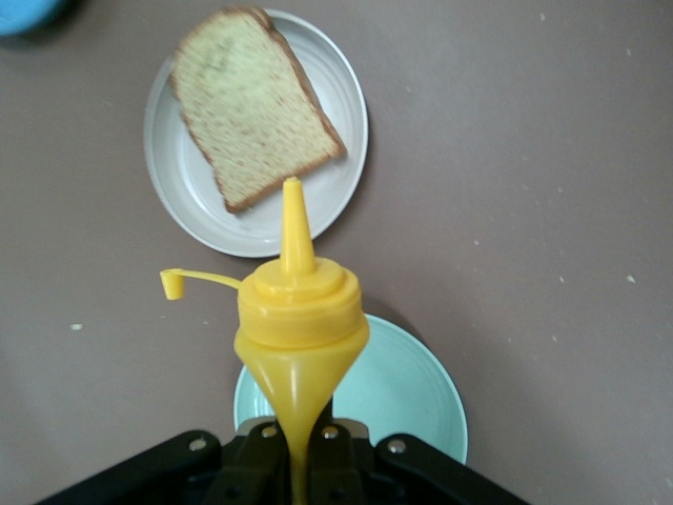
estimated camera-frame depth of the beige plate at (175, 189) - 0.370 m
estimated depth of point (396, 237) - 0.337 m
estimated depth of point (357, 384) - 0.351 m
